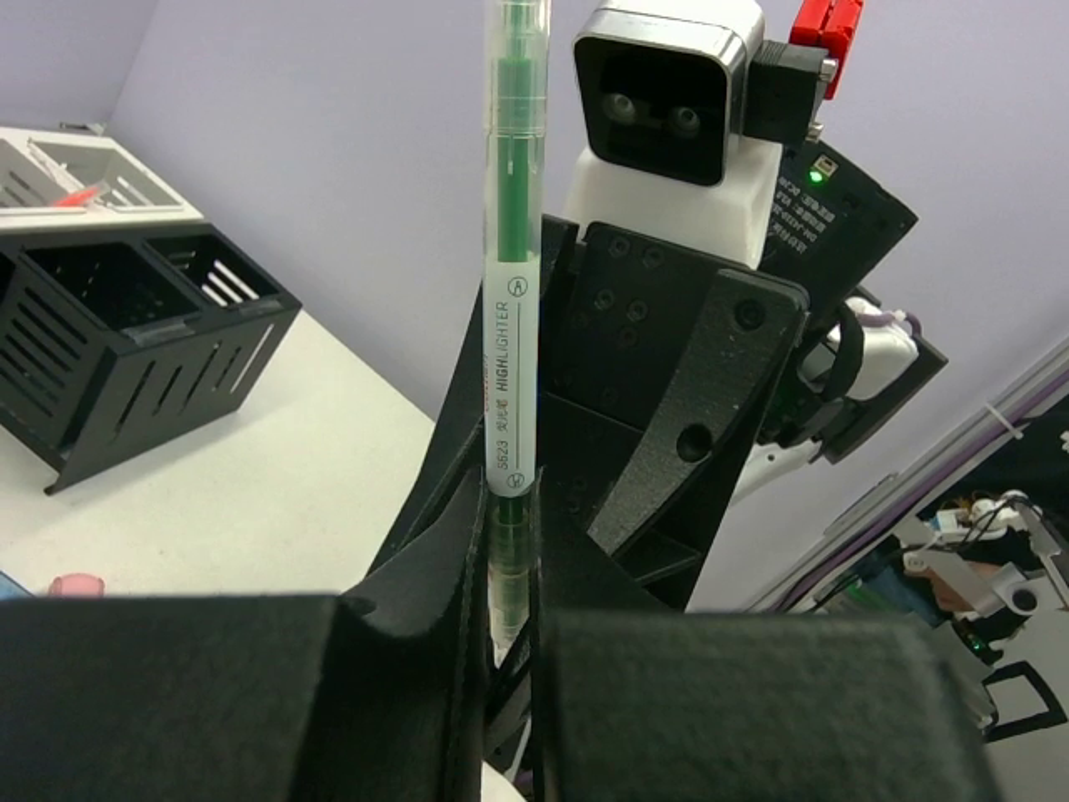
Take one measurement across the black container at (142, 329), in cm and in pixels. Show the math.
Actual span: about 16.4 cm
Opposite edges: (143, 225), (154, 446)
Apparent span = sqrt((154 - 143)^2 + (446 - 225)^2) = 221 px
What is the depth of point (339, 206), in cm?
80.1
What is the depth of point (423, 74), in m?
0.733
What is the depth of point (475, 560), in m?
0.106
